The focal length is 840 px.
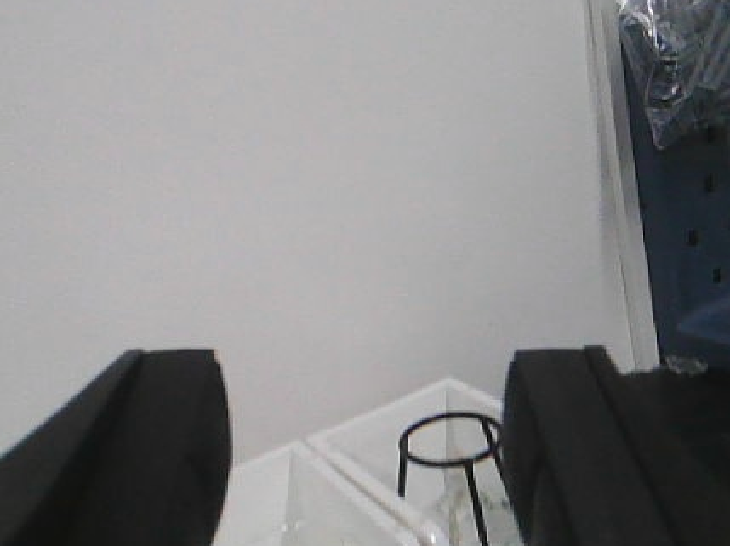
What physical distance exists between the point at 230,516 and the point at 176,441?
662mm

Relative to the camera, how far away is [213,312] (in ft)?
2.48

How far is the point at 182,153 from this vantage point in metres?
0.71

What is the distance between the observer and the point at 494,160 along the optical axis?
893 mm

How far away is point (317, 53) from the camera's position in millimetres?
762

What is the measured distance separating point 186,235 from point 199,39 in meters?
0.17

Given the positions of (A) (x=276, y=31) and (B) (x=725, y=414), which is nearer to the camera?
(A) (x=276, y=31)

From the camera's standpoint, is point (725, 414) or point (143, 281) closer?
point (143, 281)

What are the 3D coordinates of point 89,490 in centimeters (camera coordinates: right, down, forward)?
(-2.8, 2.2, 8.8)

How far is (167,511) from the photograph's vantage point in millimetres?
90

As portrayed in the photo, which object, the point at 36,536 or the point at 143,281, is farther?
the point at 143,281

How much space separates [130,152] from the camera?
691 mm

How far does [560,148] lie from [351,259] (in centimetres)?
29.0

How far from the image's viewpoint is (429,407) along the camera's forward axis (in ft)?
2.54

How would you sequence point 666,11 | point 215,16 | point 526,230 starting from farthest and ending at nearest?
point 526,230 > point 666,11 > point 215,16

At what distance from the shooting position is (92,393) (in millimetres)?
101

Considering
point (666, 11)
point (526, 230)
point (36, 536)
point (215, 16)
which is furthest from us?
point (526, 230)

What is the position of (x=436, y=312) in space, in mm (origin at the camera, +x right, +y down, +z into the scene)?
(75, 41, 888)

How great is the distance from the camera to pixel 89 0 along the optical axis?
0.65 meters

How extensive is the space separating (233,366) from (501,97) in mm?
393

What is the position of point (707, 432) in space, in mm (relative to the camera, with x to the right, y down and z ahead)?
(336, 156, 855)

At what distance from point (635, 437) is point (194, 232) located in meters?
0.66

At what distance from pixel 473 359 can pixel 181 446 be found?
2.771 ft
